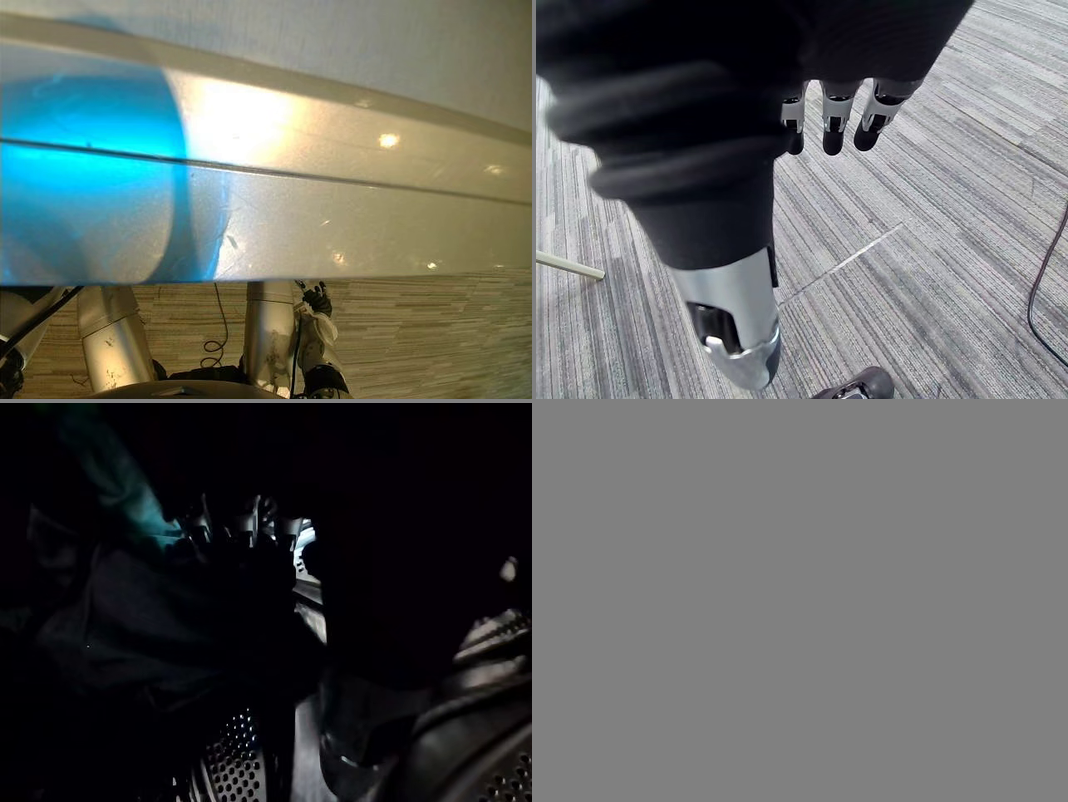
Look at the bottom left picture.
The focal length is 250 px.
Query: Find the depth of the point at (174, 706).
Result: approx. 15.3 centimeters
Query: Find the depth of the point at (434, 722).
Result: approx. 17.5 centimeters
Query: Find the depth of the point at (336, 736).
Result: approx. 9.7 centimeters
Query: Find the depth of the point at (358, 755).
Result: approx. 9.5 centimeters
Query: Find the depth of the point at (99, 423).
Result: approx. 13.8 centimeters
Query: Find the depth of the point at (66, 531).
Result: approx. 13.8 centimeters
